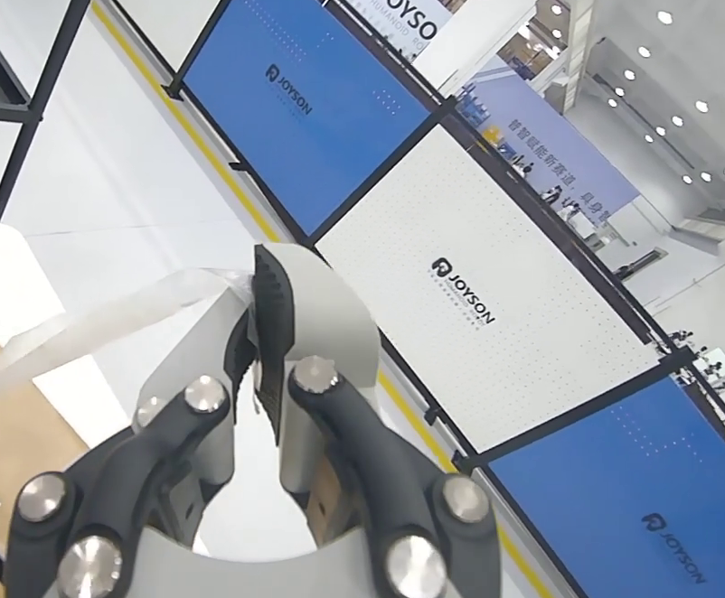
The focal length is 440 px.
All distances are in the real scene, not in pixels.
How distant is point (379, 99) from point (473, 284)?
99.6 centimetres

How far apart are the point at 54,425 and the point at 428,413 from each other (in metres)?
2.122

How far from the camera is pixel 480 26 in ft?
13.839

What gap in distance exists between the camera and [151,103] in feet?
7.063

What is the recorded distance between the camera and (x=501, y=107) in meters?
4.818

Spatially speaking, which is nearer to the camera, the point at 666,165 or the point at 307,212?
the point at 307,212

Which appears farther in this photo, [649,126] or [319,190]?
[649,126]

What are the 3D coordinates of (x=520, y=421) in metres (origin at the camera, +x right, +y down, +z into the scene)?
(0.707, 0.592, 2.281)

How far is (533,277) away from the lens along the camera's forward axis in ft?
6.926

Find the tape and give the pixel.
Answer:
(88, 329)

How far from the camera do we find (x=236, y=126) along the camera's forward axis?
2321 millimetres

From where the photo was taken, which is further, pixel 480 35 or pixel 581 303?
pixel 480 35

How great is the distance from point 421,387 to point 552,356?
2.000ft

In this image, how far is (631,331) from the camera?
81.12 inches

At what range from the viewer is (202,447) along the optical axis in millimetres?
78

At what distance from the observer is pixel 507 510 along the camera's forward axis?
2457mm

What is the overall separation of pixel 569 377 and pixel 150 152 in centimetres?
217.8

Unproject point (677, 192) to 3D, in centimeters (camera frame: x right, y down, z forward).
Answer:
(383.5, -126.9, 596.8)
